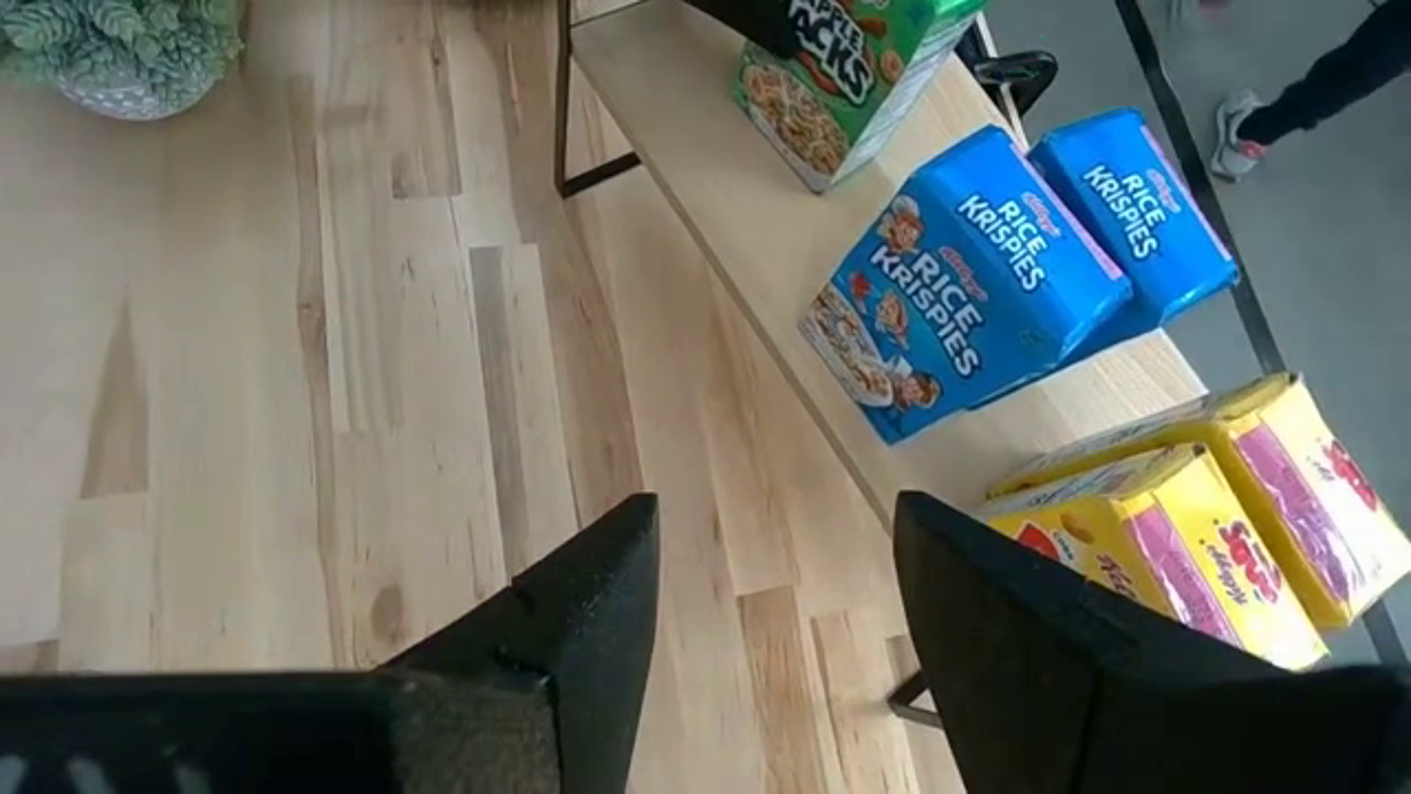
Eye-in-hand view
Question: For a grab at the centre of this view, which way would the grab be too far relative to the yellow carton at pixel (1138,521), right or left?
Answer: Left

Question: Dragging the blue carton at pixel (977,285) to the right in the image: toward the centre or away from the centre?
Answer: Away from the centre

